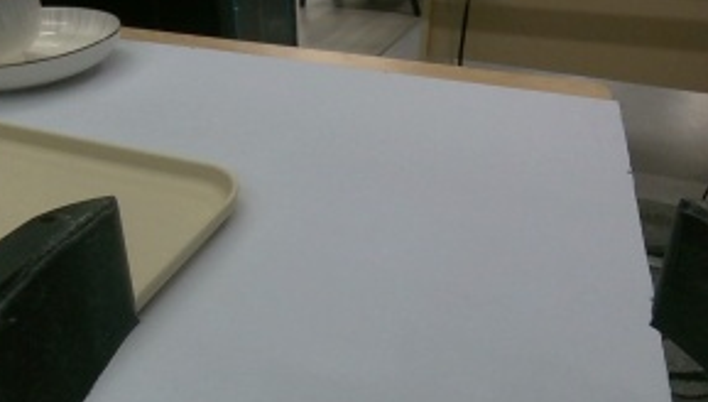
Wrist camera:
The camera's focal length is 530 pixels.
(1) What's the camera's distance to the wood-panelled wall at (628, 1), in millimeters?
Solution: Roughly 1316 millimeters from the viewpoint.
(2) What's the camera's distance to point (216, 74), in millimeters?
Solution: Roughly 479 millimeters from the viewpoint.
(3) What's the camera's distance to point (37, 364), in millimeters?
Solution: Roughly 65 millimeters from the viewpoint.
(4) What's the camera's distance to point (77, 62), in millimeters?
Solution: Roughly 435 millimeters from the viewpoint.
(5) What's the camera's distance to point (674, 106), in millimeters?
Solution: Roughly 2169 millimeters from the viewpoint.
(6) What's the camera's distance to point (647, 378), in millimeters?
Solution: Roughly 188 millimeters from the viewpoint.
